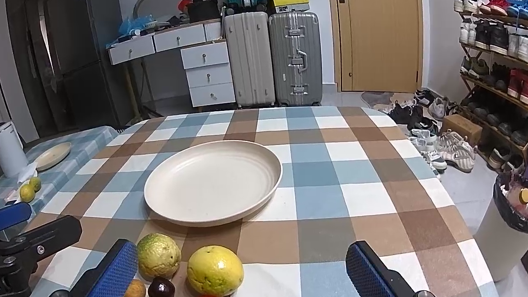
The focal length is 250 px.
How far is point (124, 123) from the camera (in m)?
2.226
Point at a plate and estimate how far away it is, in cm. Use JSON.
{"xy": [213, 183], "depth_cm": 38.1}
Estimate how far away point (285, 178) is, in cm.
37.7
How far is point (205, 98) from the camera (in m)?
1.993
